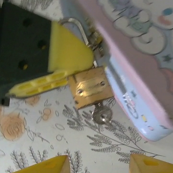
Q: does the small brass padlock at (90, 87) fall within 4 centimeters of gripper tips
A: no
Q: The pale blue tin at (172, 50) — how much sideways and how much up or down to line up? In centimetres, please.
A: Shift it 4.3 centimeters to the right and 4.8 centimeters up.
